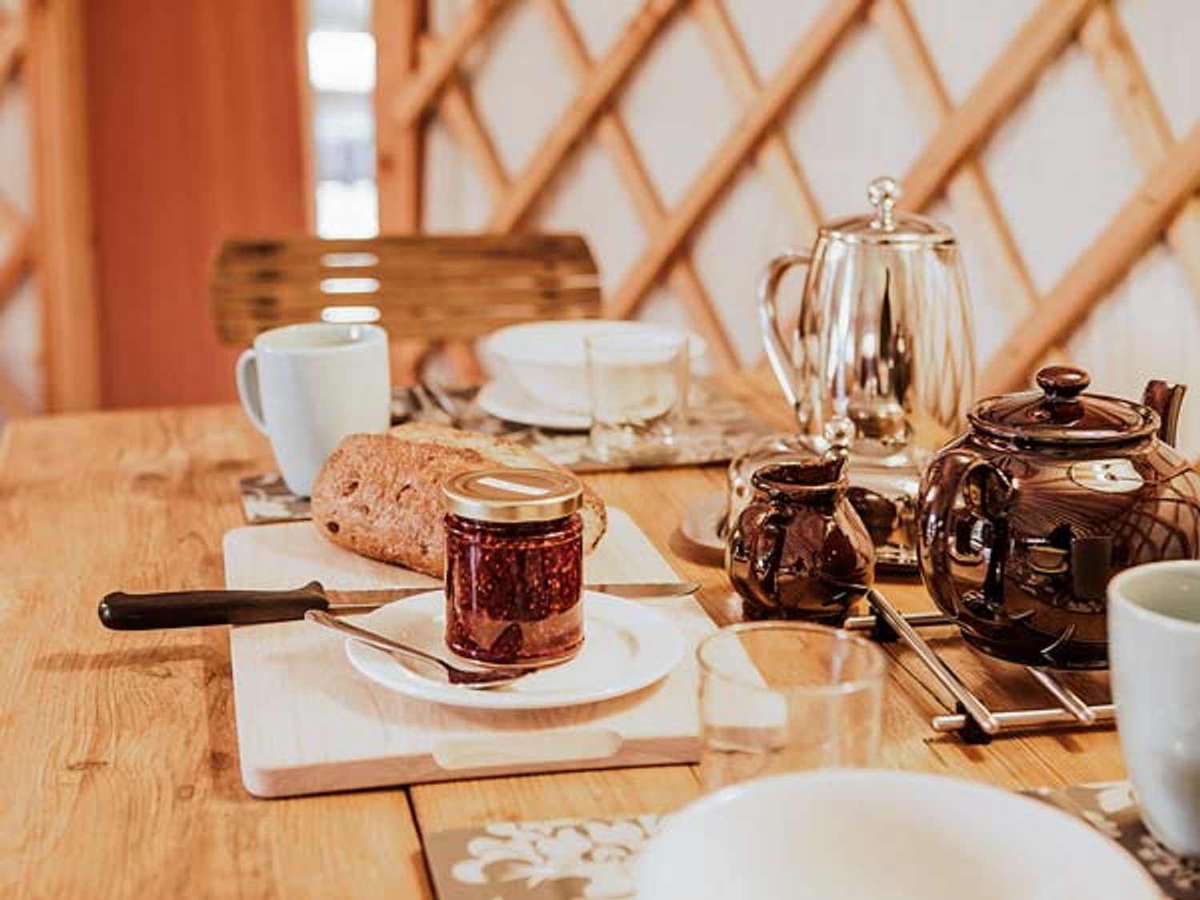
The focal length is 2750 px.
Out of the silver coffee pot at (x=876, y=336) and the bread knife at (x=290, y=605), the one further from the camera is the silver coffee pot.
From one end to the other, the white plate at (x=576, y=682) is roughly eighteen centimetres.
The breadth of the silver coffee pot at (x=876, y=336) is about eighteen centimetres.
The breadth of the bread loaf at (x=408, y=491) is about nine centimetres.
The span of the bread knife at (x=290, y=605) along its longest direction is thirty-three centimetres.
